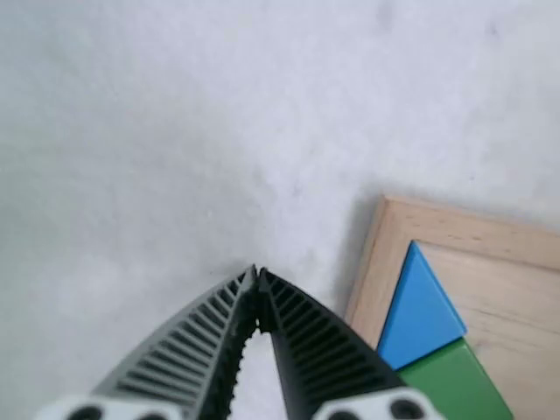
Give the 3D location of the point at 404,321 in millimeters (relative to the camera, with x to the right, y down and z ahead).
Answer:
(37, 33, 119)

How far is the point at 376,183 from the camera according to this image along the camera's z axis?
0.11 meters

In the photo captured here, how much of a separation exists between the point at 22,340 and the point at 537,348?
167mm

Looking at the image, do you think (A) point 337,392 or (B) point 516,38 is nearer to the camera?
(A) point 337,392

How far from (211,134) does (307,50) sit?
34 mm

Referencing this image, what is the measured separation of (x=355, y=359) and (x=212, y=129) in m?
0.07

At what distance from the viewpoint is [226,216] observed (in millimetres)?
117

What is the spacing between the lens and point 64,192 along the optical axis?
0.12m

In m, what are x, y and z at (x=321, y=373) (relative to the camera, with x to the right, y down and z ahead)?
(0.009, 0.034, 0.084)

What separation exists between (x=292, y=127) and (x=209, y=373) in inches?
2.58

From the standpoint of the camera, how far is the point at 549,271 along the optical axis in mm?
120

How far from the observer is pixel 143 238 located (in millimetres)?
119

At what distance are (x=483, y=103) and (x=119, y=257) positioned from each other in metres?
0.11

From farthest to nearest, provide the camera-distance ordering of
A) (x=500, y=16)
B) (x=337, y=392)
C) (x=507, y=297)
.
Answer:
(x=507, y=297)
(x=500, y=16)
(x=337, y=392)

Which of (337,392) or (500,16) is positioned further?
(500,16)

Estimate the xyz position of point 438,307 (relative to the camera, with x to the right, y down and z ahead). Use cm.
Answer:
(4.7, 2.9, 11.8)

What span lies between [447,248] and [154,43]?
10.0 cm

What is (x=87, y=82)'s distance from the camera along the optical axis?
0.11 metres

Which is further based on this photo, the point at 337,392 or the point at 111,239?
the point at 111,239

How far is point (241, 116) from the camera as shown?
4.28 inches

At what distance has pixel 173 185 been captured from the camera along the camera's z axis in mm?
114

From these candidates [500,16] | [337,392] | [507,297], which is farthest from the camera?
[507,297]

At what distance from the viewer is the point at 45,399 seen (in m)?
0.14
